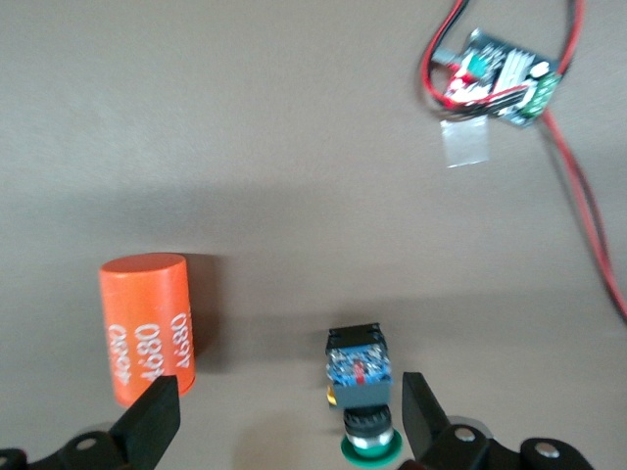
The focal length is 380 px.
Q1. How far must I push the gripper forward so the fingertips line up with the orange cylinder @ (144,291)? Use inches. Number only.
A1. 1.7

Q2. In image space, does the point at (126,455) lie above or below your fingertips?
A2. below

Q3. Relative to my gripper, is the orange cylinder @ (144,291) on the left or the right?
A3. left

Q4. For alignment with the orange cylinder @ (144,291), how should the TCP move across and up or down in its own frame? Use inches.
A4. 3.3 to the left, 1.2 up

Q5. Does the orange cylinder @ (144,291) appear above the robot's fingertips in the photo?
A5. yes

